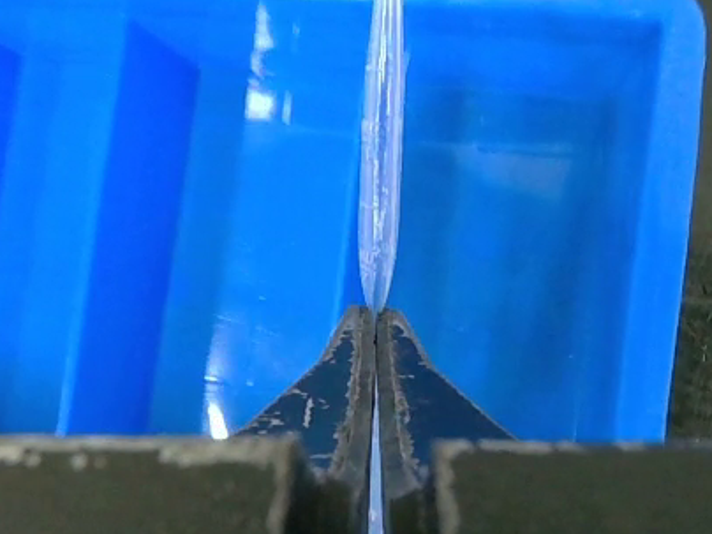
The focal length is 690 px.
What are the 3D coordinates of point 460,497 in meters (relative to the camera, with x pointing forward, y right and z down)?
(0.034, 0.005, 0.011)

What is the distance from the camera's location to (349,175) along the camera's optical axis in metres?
0.263

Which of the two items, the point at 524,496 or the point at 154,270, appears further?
the point at 154,270

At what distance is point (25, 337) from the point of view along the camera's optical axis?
291 millimetres

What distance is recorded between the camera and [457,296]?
0.257 meters

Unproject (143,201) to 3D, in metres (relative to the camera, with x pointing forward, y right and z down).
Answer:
(0.251, -0.076, -0.024)

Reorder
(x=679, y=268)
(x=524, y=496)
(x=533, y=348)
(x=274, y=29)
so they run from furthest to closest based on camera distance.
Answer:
1. (x=533, y=348)
2. (x=274, y=29)
3. (x=679, y=268)
4. (x=524, y=496)

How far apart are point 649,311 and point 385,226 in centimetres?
7.8

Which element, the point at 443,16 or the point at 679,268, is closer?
the point at 679,268

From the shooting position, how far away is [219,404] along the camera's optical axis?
10.78 inches

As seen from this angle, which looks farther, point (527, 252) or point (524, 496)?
point (527, 252)

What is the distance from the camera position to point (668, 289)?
0.555 feet

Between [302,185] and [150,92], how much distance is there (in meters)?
0.065

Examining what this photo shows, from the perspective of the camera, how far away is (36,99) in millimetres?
293

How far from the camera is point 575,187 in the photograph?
25.0cm

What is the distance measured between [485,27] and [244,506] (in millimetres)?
184

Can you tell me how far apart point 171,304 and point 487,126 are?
0.141m

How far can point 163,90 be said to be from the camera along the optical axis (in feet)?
0.828

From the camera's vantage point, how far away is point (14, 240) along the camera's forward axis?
0.293 metres

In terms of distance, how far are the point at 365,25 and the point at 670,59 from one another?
87 mm

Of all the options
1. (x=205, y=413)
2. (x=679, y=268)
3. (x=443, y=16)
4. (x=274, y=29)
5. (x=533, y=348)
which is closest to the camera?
(x=679, y=268)

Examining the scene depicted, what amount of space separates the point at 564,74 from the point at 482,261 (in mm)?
73

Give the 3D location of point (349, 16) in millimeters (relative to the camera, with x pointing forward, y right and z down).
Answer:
(199, -2, -73)
